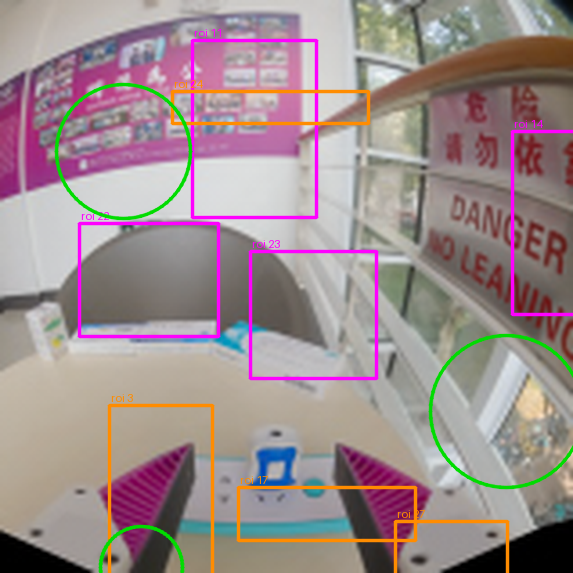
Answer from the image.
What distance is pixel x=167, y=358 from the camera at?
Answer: Around 38 cm.
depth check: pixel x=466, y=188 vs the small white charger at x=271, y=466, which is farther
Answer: pixel x=466, y=188
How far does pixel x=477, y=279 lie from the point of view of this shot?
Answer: It's about 37 cm away.
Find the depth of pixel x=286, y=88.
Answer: I'd say 182 cm.
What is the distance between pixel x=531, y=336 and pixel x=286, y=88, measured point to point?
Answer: Just about 211 cm.
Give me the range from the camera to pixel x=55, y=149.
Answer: Somewhere near 174 cm.
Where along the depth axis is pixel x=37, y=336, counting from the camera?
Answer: It's 34 cm away.
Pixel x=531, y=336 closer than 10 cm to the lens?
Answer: No
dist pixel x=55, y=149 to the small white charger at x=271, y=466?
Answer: Straight line: 263 cm.
